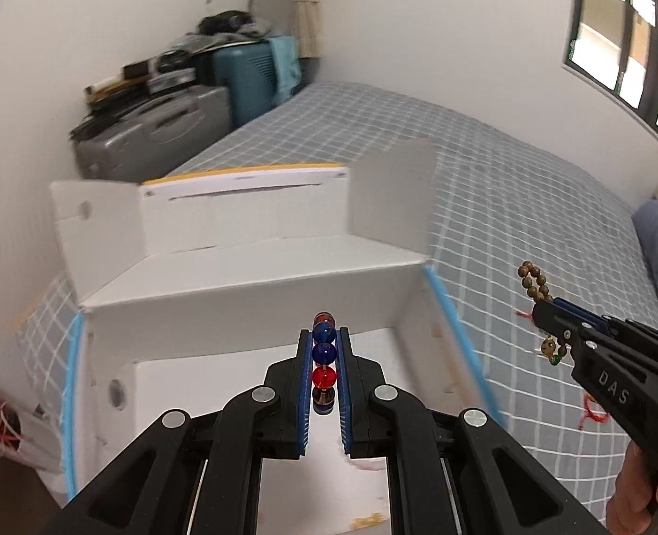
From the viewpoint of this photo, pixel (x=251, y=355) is 31 centimeters away.
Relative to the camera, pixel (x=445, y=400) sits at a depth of 25 centimeters.
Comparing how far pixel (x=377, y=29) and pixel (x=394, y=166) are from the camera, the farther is pixel (x=377, y=29).
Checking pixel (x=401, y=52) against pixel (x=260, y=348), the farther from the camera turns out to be pixel (x=401, y=52).
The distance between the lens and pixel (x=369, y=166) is 39 centimeters.
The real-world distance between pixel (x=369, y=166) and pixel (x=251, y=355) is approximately 29 centimeters.
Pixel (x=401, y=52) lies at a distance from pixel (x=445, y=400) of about 116 centimeters.
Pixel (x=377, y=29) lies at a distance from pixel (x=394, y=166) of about 96 centimeters.
